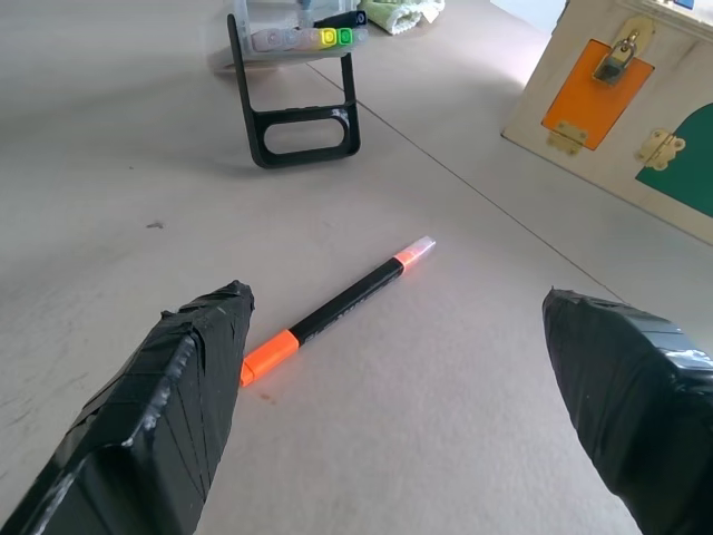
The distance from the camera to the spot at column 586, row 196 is 0.353 metres.
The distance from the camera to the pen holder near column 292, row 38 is 0.233 metres.
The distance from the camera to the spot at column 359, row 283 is 0.225 metres.
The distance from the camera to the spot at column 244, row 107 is 0.249 metres.
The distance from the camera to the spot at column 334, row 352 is 0.204 metres.
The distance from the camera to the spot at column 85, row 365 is 0.171 metres.
